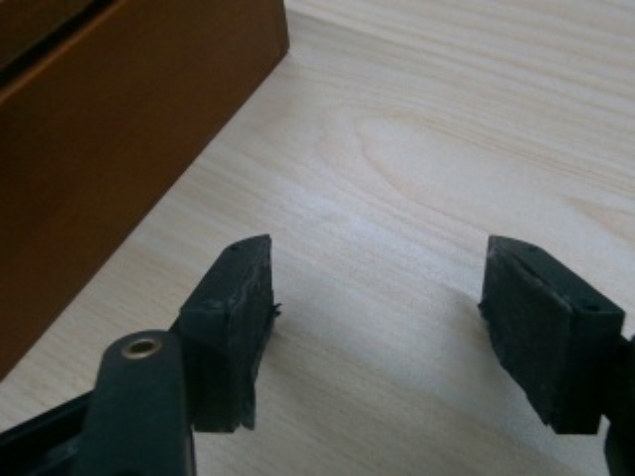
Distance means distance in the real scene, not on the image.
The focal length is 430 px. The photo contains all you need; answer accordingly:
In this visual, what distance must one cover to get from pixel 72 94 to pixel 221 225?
49 mm

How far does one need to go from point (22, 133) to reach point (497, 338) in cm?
11.1

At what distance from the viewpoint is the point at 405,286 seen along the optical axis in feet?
0.372

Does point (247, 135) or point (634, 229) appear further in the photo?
point (247, 135)

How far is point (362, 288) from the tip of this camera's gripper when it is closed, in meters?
0.008

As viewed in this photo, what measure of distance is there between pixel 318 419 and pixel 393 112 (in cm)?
9.9

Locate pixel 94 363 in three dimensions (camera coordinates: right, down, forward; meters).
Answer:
(-0.055, 0.031, 0.110)

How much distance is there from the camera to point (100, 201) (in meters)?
0.113

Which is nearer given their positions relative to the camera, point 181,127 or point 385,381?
point 385,381

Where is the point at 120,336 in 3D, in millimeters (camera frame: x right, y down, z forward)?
(-51, 25, 113)

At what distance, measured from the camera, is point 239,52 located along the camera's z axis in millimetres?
137

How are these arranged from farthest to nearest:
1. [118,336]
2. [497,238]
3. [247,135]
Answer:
[247,135] → [118,336] → [497,238]

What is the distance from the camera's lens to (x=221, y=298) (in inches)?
2.72

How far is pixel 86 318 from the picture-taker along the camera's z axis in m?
0.116

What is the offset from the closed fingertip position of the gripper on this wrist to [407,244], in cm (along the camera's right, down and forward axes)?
(1.0, -0.4, 0.8)

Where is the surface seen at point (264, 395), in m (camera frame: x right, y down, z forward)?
(-0.012, 0.037, 0.103)

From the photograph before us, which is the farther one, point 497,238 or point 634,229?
point 634,229

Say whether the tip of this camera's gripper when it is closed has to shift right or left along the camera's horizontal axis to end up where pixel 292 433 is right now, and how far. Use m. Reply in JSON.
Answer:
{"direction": "left", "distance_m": 0.020}

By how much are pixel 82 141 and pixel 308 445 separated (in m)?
0.086

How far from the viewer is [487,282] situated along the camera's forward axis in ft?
0.307

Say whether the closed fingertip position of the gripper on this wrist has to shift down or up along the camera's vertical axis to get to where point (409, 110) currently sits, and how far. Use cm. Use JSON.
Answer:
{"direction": "up", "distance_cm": 5.0}

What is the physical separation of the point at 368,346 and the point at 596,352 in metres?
0.054

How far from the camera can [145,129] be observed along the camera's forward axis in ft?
0.382

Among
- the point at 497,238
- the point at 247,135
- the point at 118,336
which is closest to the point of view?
the point at 497,238

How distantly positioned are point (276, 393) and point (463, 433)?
4.4cm

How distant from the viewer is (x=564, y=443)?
0.301 feet

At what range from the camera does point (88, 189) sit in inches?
4.26
